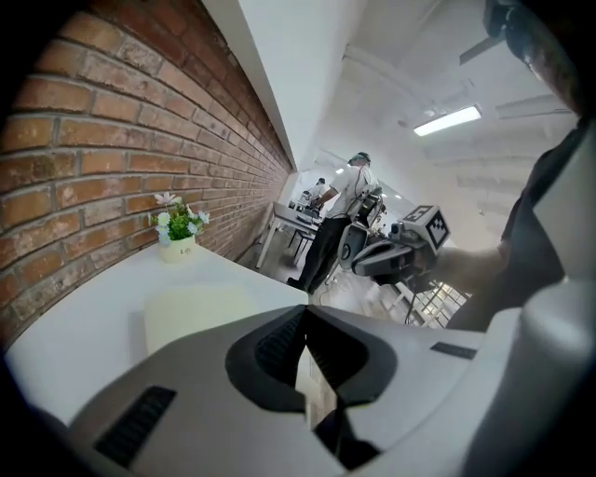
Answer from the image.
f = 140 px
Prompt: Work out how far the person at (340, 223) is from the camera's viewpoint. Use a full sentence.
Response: The z-distance from the camera to the person at (340, 223) is 1.31m.

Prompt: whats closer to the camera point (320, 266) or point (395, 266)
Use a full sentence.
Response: Between point (320, 266) and point (395, 266), the lens is nearest to point (395, 266).

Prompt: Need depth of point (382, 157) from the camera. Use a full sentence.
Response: Point (382, 157) sits 2.62m from the camera.

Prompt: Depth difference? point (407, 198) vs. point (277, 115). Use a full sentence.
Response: Point (407, 198) is farther from the camera than point (277, 115) by 2.28m.

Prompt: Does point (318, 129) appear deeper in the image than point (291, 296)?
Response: yes

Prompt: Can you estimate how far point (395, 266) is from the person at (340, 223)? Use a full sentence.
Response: A straight line from the person at (340, 223) to point (395, 266) would be 1.14m long.

